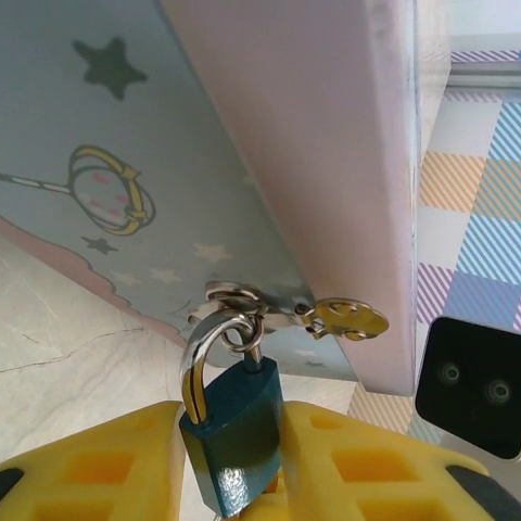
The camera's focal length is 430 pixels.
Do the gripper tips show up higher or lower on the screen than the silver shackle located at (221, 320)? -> lower
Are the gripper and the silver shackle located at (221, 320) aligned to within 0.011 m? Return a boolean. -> false
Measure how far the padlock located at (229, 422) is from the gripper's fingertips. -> 9 mm
